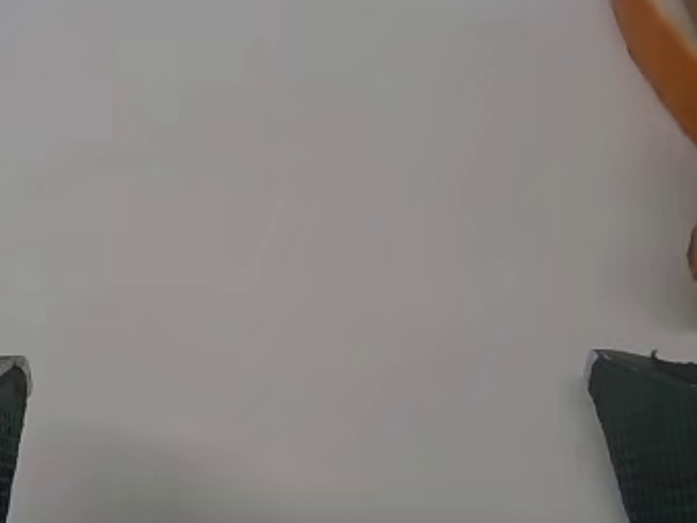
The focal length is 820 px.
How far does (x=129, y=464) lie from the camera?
107 mm

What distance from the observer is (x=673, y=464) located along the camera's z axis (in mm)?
85

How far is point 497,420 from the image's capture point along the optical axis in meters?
0.110

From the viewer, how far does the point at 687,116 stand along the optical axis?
144 millimetres

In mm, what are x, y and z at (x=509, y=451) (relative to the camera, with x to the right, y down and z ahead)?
(20, 24, 107)

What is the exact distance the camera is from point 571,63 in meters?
0.163

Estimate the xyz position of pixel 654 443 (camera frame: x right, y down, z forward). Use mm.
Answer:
(32, 19, 89)

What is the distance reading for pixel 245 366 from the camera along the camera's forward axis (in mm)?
120

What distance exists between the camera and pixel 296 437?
4.35 inches

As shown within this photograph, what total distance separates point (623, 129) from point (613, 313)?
0.042 meters

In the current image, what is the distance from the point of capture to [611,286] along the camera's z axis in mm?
122

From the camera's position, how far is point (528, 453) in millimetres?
106

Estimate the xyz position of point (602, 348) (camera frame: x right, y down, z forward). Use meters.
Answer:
(0.031, 0.011, 0.105)
